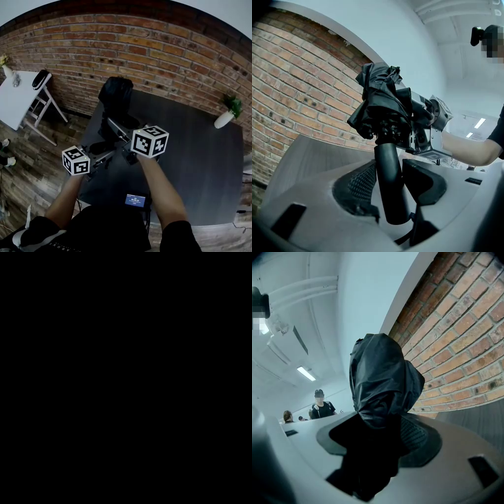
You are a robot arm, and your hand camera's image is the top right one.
The black folded umbrella at column 382, row 100 — depth, in inches? Leave out the unit.
3.8
Looking at this photo, what's the depth of pixel column 435, row 99, in inches? Leave out the unit.
5.1
How far away from the viewer does pixel column 338, row 64 sit, in inches? Leave out the unit.
15.7
Of pixel column 342, row 103 and pixel column 414, row 90, is the latter farther from the camera? True or false?
true
How far off is pixel column 431, row 90 from whoever took this picture, in inches? Leave out the unit.
35.4
For this image, determine the depth of pixel column 323, row 106. (in inches) Leave out the unit.
17.1
What is the Euclidean distance between the black folded umbrella at column 382, row 100 and pixel column 342, row 103, in inches? Leave out the unit.
19.5
Please determine how far apart pixel column 323, row 106 and pixel column 435, row 99 are. (in inches) Leave out the unit.
22.8
